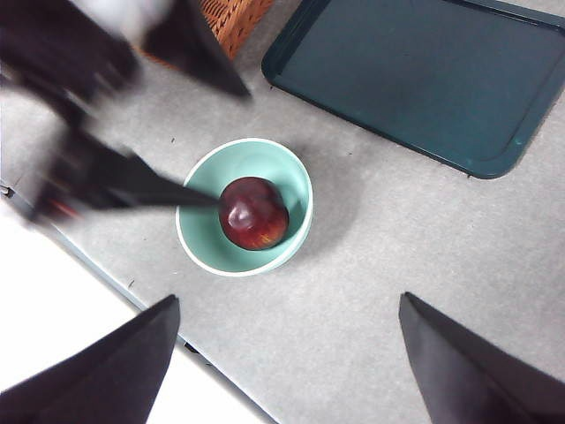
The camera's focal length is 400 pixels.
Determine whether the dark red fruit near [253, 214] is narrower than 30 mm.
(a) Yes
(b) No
(b) No

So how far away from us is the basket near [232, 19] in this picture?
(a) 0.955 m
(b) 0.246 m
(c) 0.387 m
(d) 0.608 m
(c) 0.387 m

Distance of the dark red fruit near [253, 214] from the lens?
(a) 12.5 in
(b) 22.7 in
(a) 12.5 in

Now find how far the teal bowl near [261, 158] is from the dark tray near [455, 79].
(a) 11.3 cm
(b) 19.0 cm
(b) 19.0 cm

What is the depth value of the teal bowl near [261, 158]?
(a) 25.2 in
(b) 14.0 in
(b) 14.0 in

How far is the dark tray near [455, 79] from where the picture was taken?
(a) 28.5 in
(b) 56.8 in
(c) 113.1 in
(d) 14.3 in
(d) 14.3 in

